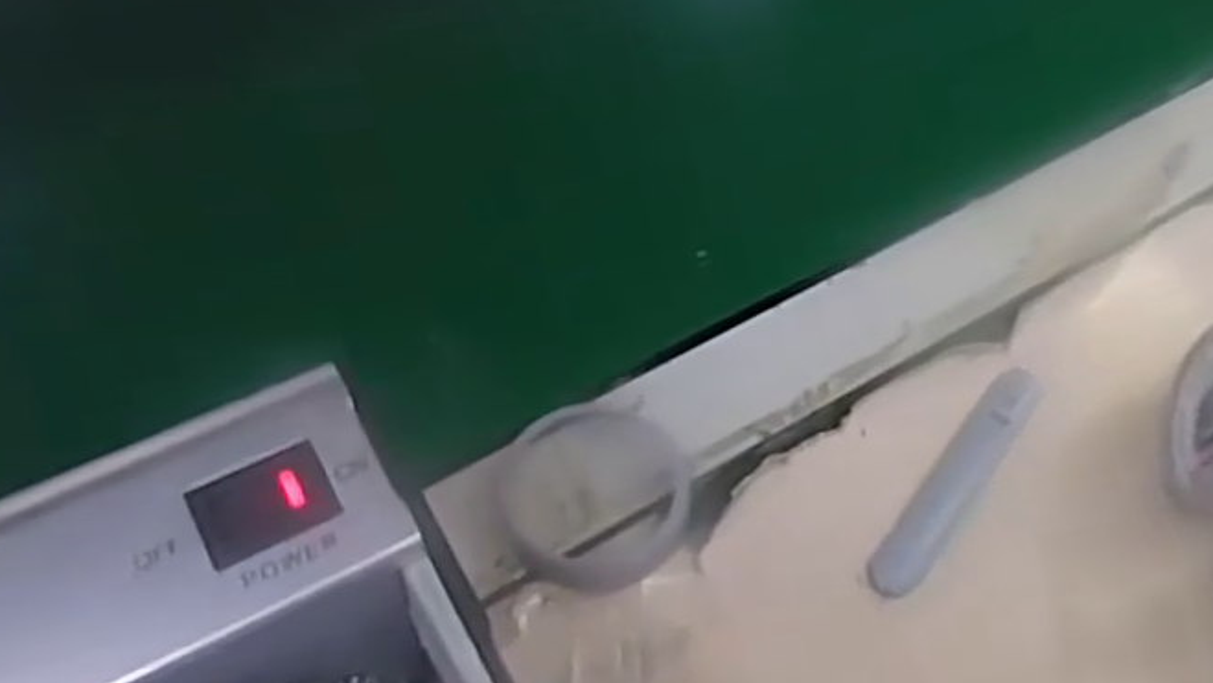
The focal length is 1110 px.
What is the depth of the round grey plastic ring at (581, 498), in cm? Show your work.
Endpoints: (493, 498), (691, 498)
Physical size: about 5.9 cm
Apparent size = 691 - 493 = 198 px
Depth = focal length * physical size / apparent size = 1110 * 5.9 / 198 = 33.1 cm
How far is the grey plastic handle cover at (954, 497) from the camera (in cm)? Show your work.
Endpoints: (1030, 372), (879, 595)
Physical size: about 8.6 cm
Apparent size = sqrt((1030 - 879)^2 + (595 - 372)^2) = 269 px
Depth = focal length * physical size / apparent size = 1110 * 8.6 / 269 = 35.5 cm
